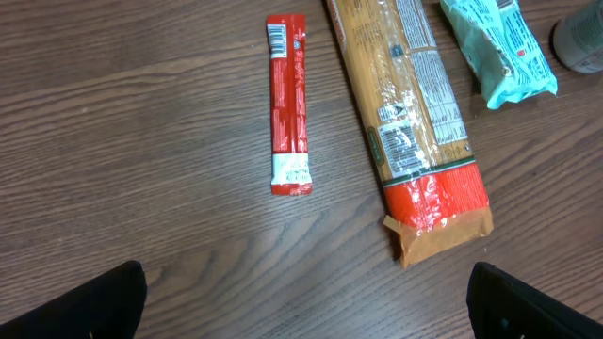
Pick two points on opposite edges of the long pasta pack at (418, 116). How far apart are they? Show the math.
Physical size: about 7.9 cm
Edge pixels: (366, 133), (456, 104)
Size in pixels = sqrt((456 - 366)^2 + (133 - 104)^2) = 95 px
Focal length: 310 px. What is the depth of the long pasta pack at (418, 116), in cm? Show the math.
Distance from the camera = focal length * physical size / size in pixels = 310 * 7.9 / 95 = 25.8 cm
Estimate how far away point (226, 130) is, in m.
0.256
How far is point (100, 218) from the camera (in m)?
0.234
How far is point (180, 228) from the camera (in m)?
0.242
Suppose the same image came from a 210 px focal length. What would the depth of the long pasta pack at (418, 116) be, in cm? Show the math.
Distance from the camera = focal length * physical size / size in pixels = 210 * 7.9 / 95 = 17.5 cm
